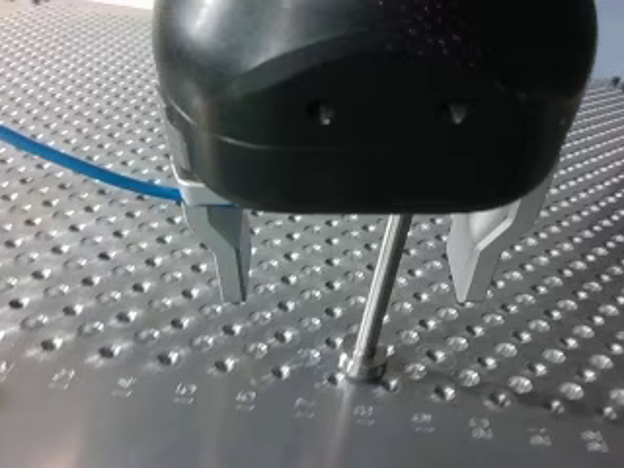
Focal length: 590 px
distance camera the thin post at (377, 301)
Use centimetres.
About 20.3 centimetres.
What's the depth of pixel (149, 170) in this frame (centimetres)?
Estimated at 34.2 centimetres.
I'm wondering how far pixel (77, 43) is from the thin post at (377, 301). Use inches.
The distance is about 19.2 inches.
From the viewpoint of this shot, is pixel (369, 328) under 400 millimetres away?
yes
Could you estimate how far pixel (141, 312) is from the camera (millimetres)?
227 millimetres or so.
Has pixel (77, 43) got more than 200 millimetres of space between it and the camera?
yes
